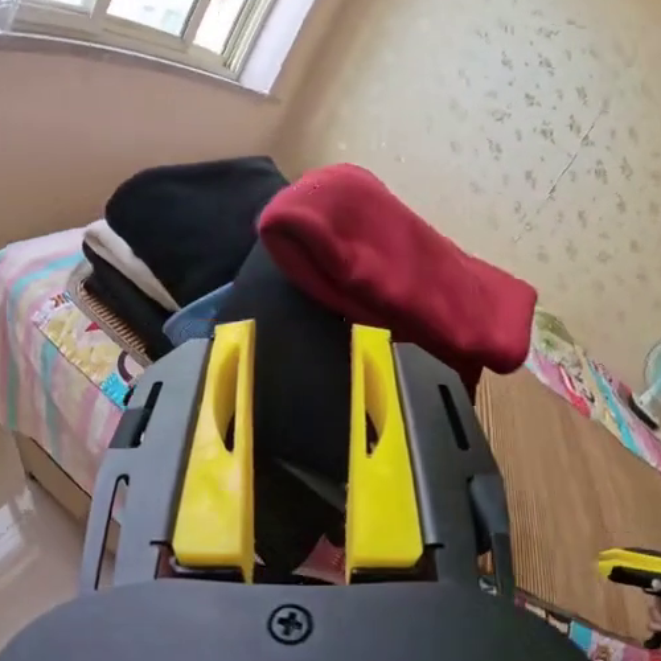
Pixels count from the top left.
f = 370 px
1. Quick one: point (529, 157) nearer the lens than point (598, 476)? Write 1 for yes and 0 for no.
0
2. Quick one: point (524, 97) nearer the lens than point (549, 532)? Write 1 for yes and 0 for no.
0
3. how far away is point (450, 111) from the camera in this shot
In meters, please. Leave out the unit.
2.24
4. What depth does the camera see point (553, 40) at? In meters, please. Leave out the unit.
1.79
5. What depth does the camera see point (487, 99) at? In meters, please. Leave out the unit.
2.12
